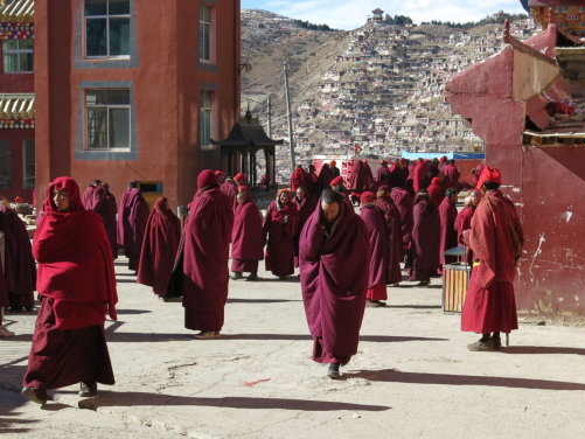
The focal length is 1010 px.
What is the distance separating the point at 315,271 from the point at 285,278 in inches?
298

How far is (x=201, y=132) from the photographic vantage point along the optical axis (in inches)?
1005

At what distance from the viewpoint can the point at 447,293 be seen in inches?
474

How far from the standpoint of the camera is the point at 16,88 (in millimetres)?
31336

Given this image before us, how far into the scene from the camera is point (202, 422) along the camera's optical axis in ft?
22.9

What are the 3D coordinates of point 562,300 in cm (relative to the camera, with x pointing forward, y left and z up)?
(1106, -292, -88)

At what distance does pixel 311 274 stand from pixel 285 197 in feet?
25.3

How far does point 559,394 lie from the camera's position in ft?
25.9

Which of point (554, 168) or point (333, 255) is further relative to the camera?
point (554, 168)

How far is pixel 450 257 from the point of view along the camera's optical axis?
1465 cm

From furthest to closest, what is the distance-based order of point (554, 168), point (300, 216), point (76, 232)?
point (300, 216), point (554, 168), point (76, 232)

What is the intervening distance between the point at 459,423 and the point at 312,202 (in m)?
10.1

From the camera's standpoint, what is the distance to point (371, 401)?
7601 mm

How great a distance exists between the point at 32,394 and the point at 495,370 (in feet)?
12.8

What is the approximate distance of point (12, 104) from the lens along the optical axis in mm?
27923

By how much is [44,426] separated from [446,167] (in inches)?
856

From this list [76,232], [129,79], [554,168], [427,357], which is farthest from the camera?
[129,79]

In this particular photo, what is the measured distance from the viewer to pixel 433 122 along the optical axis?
253ft

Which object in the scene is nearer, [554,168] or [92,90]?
[554,168]

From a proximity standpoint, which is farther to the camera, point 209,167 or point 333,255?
point 209,167

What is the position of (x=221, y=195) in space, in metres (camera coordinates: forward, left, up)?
(10.60, 0.75, 0.25)

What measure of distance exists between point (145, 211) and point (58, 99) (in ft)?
29.7

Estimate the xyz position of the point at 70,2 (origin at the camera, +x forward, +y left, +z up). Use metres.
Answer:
(24.53, 5.41, 5.29)
